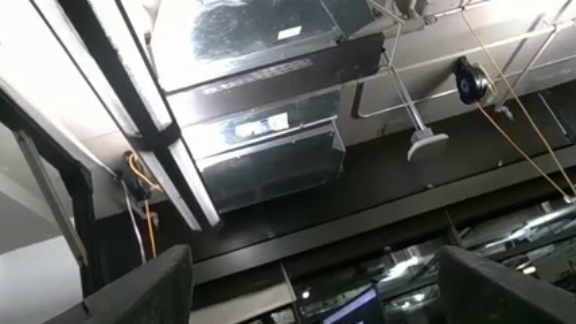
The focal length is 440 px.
I want to know how far the surface at x=362, y=235 is from the camera. ~3.73 m
Is the surface at x=362, y=70 further away from the camera than the surface at x=12, y=223? (yes/no) no
How far from the camera would you say the surface at x=132, y=127 is? ~1.60 m
Need to know if the surface at x=547, y=300 is further from the camera than the surface at x=361, y=3. (yes/no) no
what is distance between the surface at x=362, y=235 and the surface at x=132, y=127 ~2.57 m
Please report the distance between the lens and the surface at x=482, y=26. ~3.08 m
How far apart, point to point, are the surface at x=362, y=70 and the surface at x=361, y=3? ~0.63 m
